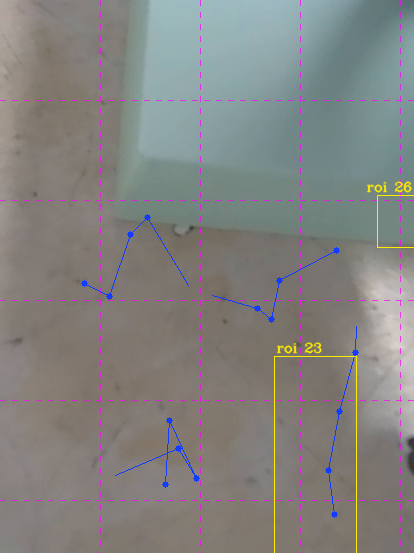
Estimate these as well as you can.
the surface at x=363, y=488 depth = 109 mm
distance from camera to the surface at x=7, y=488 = 91 mm
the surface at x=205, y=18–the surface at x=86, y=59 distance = 41 mm
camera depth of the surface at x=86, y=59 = 108 mm
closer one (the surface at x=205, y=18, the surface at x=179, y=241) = the surface at x=205, y=18
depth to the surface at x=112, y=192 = 105 mm
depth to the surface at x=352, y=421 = 111 mm
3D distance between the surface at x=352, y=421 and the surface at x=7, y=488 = 64 mm
